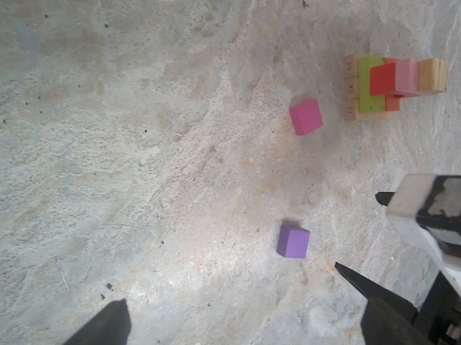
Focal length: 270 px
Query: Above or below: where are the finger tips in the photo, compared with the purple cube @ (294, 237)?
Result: below
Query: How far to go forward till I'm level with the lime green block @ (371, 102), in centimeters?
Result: 25.3 centimeters
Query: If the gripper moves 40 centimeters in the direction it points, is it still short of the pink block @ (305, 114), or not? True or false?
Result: false
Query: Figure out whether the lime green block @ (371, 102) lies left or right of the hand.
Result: right
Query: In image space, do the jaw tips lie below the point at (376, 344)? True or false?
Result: false
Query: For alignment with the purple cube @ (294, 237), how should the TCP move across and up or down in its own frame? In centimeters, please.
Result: 5.4 centimeters to the right and 11.7 centimeters down
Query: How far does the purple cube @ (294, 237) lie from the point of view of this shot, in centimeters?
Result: 29.5 centimeters
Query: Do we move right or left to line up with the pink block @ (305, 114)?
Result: right
